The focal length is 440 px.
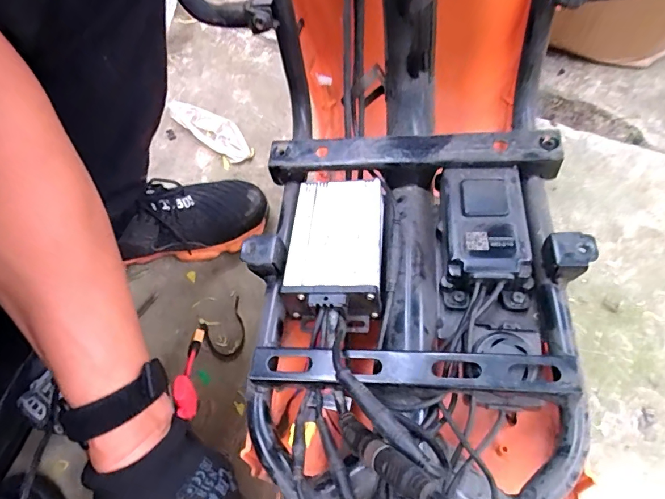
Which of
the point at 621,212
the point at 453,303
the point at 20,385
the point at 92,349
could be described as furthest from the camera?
the point at 621,212

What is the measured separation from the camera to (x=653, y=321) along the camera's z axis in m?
0.52

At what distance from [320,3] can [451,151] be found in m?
0.25

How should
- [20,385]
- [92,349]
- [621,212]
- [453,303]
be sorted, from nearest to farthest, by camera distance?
[92,349], [453,303], [20,385], [621,212]

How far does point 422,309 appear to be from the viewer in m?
0.31

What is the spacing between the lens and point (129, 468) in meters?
0.28

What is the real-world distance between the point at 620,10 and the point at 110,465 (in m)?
0.82

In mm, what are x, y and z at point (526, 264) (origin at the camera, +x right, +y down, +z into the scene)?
(136, 10, 300)

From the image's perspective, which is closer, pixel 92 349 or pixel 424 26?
pixel 92 349

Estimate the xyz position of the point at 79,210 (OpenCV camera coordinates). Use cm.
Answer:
(-14.8, -2.3, 26.2)

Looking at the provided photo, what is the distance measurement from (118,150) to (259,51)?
485 millimetres

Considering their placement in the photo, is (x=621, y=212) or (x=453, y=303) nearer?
(x=453, y=303)

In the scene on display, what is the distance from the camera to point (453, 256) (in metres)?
0.31

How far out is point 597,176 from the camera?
2.041 ft

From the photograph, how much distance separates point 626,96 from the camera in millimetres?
698

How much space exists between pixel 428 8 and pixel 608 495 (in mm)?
499

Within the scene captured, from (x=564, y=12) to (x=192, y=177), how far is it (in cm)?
60.2

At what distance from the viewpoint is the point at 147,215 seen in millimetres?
518

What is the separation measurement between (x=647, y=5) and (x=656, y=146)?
0.658ft

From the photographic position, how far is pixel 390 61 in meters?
0.36

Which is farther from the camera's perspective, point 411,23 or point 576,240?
point 411,23

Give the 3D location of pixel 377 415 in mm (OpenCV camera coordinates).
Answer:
(24, 87, 228)

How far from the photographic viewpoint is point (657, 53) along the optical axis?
0.70 metres
